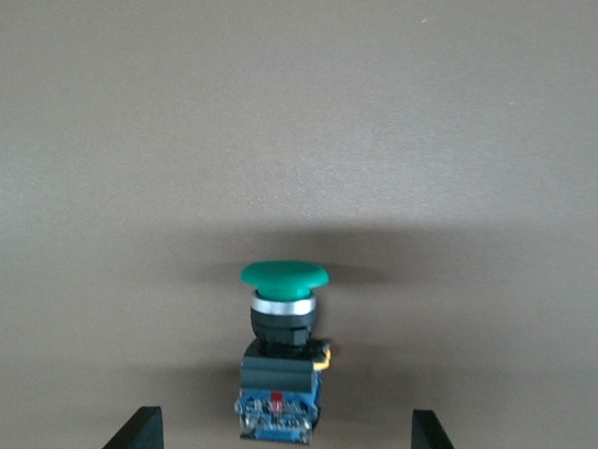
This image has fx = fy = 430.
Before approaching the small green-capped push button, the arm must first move 0 centimetres to the left and 5 centimetres up.
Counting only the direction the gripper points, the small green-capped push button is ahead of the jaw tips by 2 centimetres.
